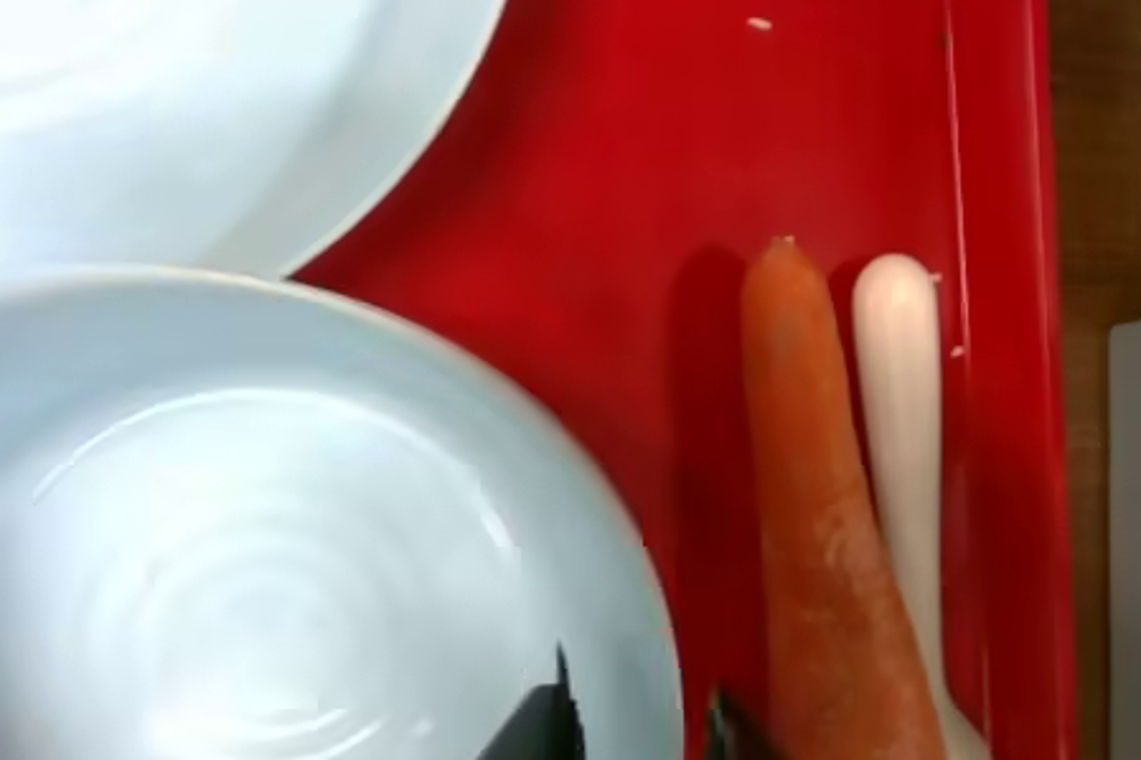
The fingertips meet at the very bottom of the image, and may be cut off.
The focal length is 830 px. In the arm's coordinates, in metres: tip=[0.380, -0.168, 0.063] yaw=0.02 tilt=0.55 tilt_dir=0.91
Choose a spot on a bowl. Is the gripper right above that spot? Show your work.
Bowl: pixel (212, 588)
Spot straight below the gripper: (543, 633)
Offset right in the image: about -0.050 m
Offset up in the image: about 0.008 m
Image right, in the arm's axes = (cos(yaw), sin(yaw)) = (cos(0.02), sin(0.02)) = (1.000, 0.020)
Image up, in the arm's axes = (-sin(yaw), cos(yaw)) = (-0.020, 1.000)
Move = offset right * image right + offset up * image up = -0.050 * (1.000, 0.020) + 0.008 * (-0.020, 1.000) = (-0.050, 0.007) m
Target = tip + move = (0.380, -0.168) + (-0.050, 0.007) = (0.330, -0.161) m
Length of the move = sqrt((-0.050)^2 + 0.007^2) = 0.050 m
Lined up (within 0.02 m)? 0.050 >= 0.02, so no
